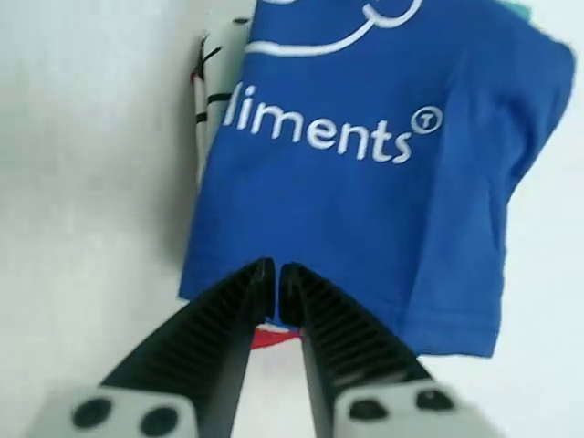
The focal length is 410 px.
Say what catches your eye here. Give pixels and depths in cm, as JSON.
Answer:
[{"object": "folded blue shirt", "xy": [365, 182], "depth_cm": 19.4}]

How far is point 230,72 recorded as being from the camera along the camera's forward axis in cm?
20.0

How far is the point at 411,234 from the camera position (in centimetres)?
19.3

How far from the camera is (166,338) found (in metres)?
0.096

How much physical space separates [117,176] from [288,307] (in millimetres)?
156

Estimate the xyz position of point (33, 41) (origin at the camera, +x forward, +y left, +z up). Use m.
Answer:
(0.219, 0.143, 0.095)

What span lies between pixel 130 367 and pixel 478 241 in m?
0.169

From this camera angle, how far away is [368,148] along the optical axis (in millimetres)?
197

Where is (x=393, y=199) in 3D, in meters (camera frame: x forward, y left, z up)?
(0.195, -0.044, 0.010)

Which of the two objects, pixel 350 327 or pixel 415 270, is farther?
pixel 415 270

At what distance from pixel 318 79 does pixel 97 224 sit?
144mm

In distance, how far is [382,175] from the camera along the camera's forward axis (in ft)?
0.644

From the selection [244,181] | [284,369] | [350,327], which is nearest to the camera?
[350,327]

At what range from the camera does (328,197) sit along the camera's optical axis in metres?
0.190

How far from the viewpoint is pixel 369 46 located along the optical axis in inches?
7.89

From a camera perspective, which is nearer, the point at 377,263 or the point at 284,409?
the point at 377,263

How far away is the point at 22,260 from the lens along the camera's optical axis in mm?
222

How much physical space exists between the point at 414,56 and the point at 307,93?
2.33 inches
